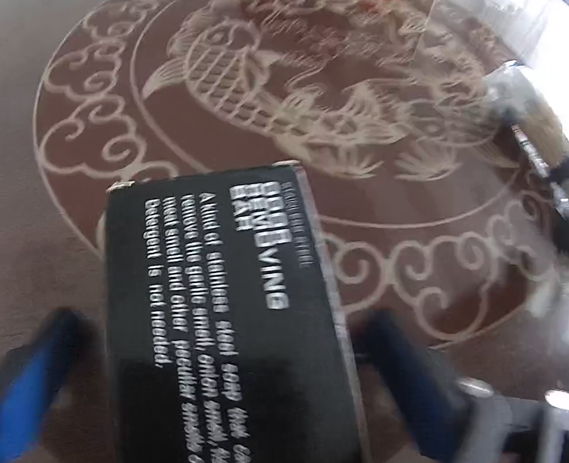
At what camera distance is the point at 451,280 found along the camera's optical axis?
5.42 inches

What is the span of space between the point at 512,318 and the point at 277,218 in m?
0.119

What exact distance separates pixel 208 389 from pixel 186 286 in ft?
0.084

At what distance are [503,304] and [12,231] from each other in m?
0.212

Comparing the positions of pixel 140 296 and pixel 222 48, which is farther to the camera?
pixel 222 48

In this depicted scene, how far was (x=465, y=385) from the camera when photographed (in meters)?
0.076

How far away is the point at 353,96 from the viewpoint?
0.176 m

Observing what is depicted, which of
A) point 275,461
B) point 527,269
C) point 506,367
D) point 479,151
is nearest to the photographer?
point 275,461

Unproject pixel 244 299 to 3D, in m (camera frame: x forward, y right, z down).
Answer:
(0.086, -0.009, 0.017)

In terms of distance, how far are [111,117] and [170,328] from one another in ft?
0.383

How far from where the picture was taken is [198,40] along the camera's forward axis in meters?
0.183

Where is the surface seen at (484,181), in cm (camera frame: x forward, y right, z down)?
(16.5, 10.5, -2.4)

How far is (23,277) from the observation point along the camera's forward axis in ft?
0.362

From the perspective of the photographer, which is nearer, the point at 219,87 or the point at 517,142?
the point at 219,87

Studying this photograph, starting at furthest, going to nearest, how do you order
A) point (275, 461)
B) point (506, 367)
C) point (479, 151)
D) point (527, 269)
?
point (479, 151) → point (527, 269) → point (506, 367) → point (275, 461)

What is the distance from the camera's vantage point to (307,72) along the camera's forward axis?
180mm

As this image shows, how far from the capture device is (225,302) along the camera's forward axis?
8.5 cm

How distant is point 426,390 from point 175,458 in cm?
6.2

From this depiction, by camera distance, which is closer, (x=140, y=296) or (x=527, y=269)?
(x=140, y=296)

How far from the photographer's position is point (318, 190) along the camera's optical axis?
14.7 cm

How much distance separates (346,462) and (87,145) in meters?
0.156

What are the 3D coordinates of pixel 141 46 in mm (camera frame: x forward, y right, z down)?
(176, -80, -107)

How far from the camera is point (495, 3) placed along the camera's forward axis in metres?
0.302
